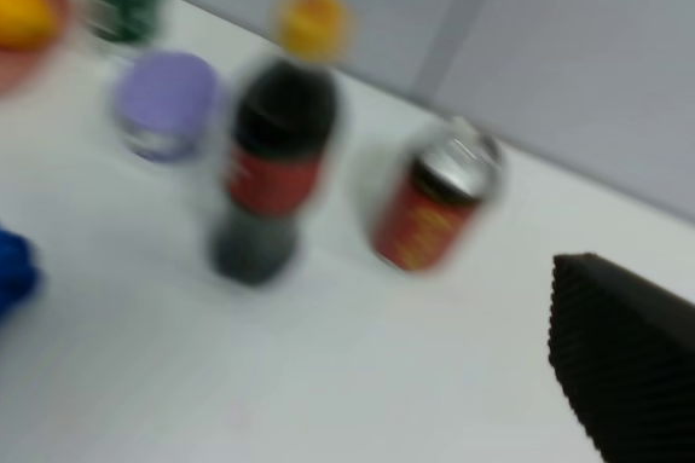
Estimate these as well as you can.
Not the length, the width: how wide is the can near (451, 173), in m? approximately 0.052 m
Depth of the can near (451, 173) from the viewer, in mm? approximately 449 mm
